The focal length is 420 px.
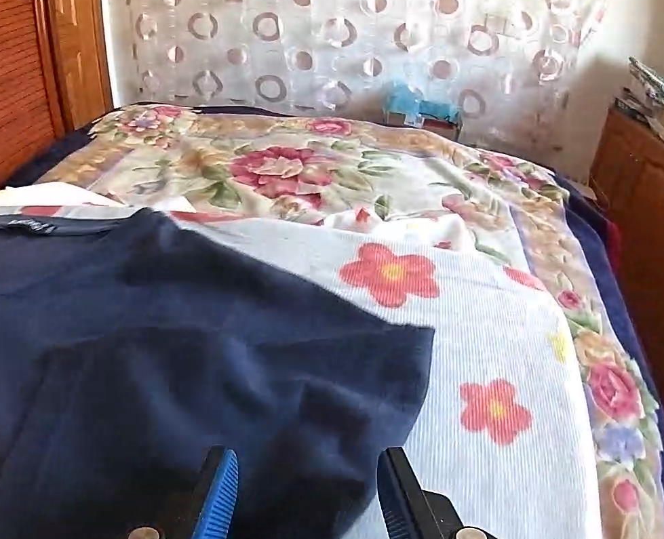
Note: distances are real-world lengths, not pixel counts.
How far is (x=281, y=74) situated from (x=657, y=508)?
1971 mm

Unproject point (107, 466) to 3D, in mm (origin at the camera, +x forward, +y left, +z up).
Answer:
(135, 89, -74)

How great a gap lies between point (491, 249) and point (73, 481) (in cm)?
80.5

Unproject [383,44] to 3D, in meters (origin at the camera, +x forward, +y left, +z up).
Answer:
(1.655, -0.230, 0.999)

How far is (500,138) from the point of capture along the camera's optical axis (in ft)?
5.76

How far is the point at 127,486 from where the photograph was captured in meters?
0.13

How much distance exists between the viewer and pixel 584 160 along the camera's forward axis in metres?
1.71

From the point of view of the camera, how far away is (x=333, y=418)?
0.16 meters

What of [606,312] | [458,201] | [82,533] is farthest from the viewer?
[458,201]

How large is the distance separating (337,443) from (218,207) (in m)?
0.76

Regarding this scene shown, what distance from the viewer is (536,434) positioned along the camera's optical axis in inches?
6.83

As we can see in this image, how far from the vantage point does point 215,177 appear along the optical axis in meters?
0.96

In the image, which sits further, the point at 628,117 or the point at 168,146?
the point at 628,117

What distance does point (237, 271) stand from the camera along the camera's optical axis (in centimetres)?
23.1

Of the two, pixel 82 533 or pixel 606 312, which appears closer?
pixel 82 533

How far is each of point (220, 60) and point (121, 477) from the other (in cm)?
201.5

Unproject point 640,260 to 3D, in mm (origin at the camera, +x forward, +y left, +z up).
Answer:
(1264, -1139, 101)

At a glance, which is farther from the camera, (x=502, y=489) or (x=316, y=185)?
(x=316, y=185)

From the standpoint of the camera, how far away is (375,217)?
862 mm

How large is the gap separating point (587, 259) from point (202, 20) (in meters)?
1.81

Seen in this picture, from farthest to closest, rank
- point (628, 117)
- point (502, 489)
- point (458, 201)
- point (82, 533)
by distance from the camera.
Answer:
point (628, 117) > point (458, 201) > point (502, 489) > point (82, 533)

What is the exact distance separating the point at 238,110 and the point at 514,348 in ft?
4.71

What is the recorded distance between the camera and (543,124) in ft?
5.49
